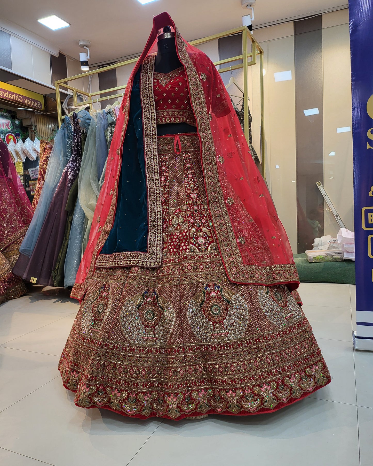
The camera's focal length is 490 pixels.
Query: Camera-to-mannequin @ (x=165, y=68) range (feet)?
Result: approximately 7.6 ft
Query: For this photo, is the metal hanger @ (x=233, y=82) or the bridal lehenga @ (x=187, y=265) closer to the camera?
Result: the bridal lehenga
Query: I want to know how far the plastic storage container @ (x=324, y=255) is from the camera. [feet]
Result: approximately 12.2 ft
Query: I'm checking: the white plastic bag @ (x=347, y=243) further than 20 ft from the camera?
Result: no
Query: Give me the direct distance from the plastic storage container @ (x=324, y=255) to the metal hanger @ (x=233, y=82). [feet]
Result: approximately 4.9 ft
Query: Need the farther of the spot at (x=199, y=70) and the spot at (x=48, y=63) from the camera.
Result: the spot at (x=48, y=63)
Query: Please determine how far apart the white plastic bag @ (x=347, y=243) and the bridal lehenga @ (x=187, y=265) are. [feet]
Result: approximately 6.5 ft
